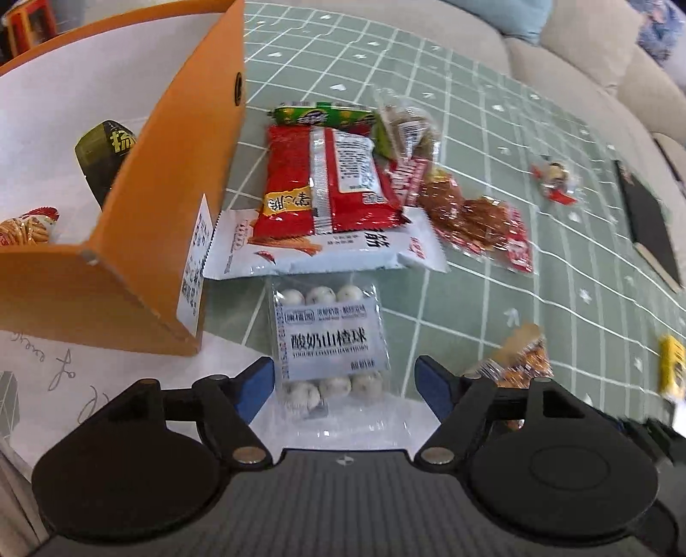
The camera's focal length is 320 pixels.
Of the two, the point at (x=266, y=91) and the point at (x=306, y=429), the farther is the point at (x=266, y=91).
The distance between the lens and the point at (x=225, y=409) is 3in.
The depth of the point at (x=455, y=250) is 9in.
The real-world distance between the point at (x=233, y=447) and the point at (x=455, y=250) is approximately 8in.
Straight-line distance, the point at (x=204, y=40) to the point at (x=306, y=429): 8in.
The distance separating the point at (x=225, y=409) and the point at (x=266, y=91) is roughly 12in.
